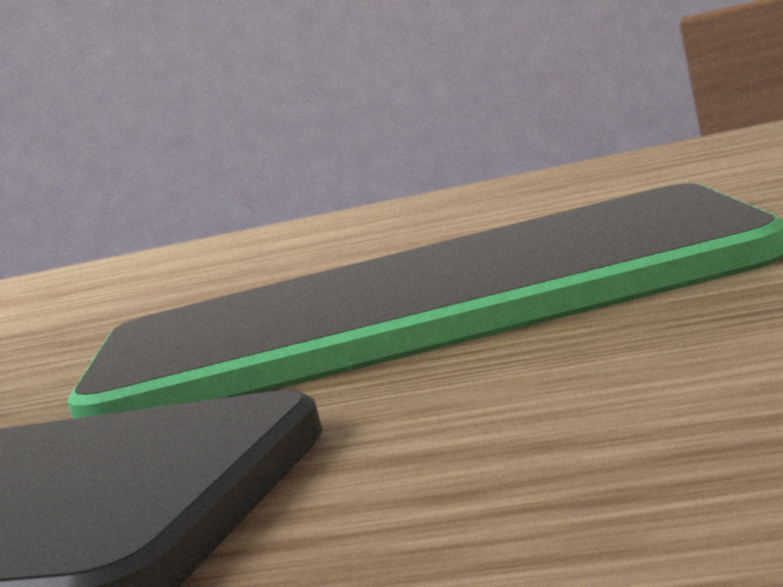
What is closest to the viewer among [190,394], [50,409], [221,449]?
[221,449]

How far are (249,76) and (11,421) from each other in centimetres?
360.2

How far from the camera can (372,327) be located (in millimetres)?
265

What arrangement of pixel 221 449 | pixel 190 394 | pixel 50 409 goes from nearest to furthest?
pixel 221 449
pixel 190 394
pixel 50 409

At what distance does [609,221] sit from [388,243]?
104mm

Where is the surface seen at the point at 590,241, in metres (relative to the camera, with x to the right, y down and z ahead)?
(0.044, -0.012, 0.292)

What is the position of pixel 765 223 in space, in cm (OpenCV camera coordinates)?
(7.7, -1.4, 26.8)

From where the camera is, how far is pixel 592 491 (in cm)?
17.7

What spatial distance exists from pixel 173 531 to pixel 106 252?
3.629m

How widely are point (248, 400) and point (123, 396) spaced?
0.042m

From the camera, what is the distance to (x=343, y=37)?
3.914 metres

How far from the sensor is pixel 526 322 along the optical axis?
0.265 m

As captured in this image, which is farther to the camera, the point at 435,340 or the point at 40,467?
the point at 435,340

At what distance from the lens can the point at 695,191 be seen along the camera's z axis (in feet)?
1.045

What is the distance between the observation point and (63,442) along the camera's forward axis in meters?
0.234

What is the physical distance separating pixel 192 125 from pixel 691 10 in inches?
68.38

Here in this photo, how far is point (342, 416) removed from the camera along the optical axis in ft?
0.778

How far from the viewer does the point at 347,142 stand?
395.5 centimetres

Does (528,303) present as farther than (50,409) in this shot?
No

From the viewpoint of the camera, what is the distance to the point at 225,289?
1.276ft

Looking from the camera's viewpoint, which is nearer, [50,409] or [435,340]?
[435,340]

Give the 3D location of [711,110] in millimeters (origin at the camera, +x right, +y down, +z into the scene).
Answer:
(630, -361, 2583)

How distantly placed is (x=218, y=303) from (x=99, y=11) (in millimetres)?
3491
